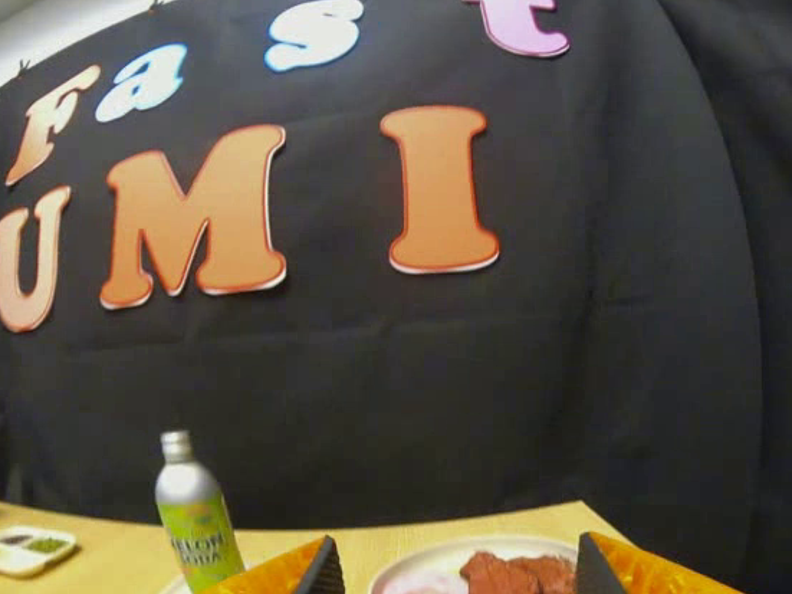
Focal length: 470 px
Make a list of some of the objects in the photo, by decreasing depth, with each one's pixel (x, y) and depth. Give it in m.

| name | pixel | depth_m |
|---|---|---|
| orange letter | [443, 230] | 0.661 |
| orange letter | [227, 196] | 0.636 |
| blue letter | [151, 78] | 0.625 |

